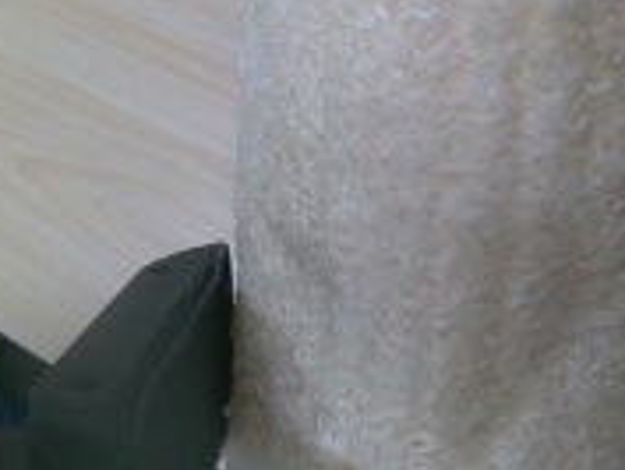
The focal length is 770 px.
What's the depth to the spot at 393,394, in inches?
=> 2.9 in.
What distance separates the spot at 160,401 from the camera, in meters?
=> 0.075 m.
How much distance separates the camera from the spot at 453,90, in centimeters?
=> 6.5 cm.
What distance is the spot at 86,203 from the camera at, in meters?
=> 0.285 m.
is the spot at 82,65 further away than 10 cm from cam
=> Yes.
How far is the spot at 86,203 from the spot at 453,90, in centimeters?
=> 23.8 cm.
